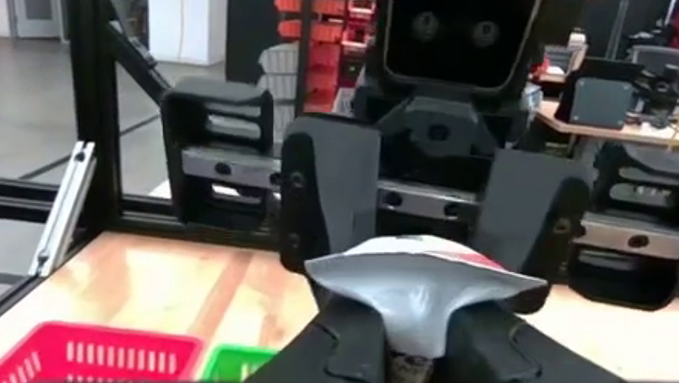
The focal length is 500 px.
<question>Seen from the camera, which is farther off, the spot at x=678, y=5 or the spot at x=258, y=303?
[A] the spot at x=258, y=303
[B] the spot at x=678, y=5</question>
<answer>B</answer>
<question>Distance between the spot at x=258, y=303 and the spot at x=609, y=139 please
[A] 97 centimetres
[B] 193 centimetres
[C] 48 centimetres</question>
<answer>B</answer>
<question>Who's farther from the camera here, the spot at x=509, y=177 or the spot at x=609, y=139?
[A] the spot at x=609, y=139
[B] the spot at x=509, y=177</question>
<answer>A</answer>
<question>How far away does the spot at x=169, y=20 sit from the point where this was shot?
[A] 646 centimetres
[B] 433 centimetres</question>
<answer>B</answer>
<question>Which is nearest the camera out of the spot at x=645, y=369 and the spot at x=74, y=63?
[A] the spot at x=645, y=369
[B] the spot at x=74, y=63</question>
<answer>A</answer>
